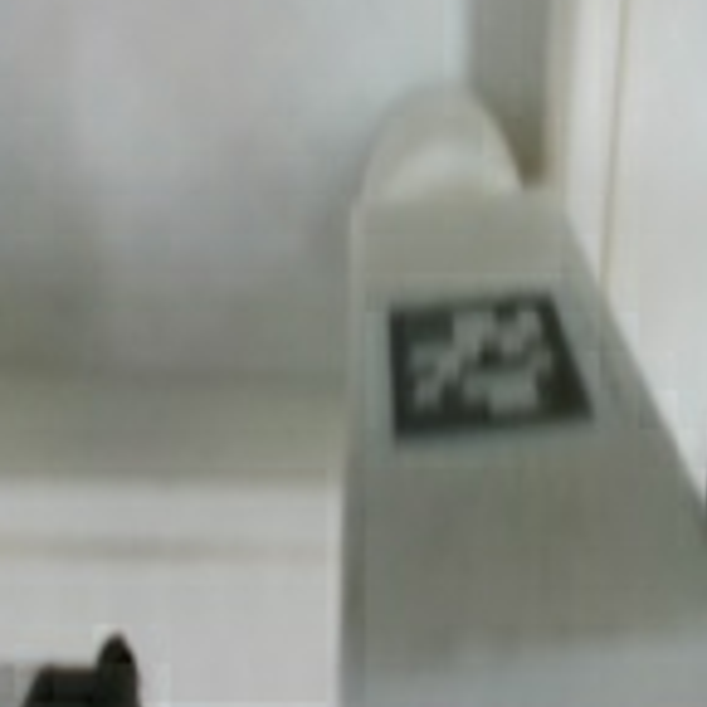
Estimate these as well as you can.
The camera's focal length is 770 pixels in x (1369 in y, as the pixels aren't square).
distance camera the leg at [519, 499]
About 6.6 cm from the camera.
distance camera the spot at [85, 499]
About 13.9 cm from the camera.
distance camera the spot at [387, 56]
About 14.6 cm from the camera.
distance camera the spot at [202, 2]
About 14.6 cm from the camera.
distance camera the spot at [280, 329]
About 15.8 cm from the camera.
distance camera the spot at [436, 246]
About 10.0 cm from the camera.
